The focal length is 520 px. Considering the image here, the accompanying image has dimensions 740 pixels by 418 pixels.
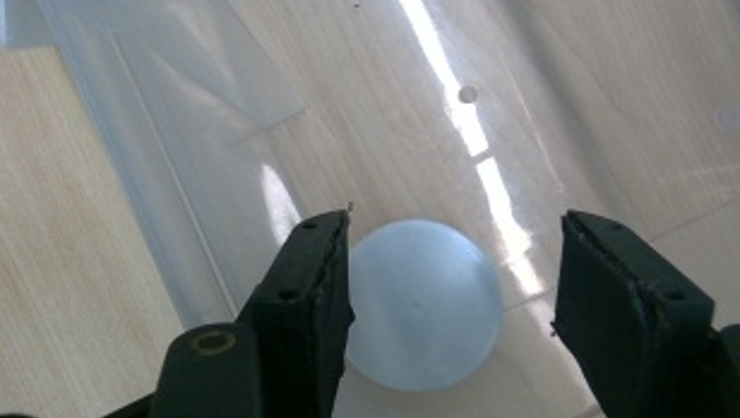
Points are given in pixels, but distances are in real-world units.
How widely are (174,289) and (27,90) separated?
84 millimetres

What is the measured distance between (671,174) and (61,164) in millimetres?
207

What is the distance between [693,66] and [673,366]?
0.145 meters

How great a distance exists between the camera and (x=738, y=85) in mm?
171

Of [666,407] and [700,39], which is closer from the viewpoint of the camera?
[666,407]

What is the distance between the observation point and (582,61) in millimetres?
174

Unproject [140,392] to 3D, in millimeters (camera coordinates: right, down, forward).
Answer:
(-77, 62, 179)

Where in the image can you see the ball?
(419, 303)

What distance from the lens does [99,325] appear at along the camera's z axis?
0.181 m

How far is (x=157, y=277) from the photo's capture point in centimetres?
18.0

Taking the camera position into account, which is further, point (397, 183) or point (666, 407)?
point (397, 183)

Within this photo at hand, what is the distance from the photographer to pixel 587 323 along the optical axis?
0.086 meters

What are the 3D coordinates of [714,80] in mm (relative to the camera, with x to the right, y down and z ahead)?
(119, -44, 171)

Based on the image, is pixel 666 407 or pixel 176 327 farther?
pixel 176 327

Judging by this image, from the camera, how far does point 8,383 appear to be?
7.17 inches

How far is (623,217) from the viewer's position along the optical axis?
0.171 meters

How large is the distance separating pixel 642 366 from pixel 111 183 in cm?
17.1

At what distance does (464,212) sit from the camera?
174 millimetres
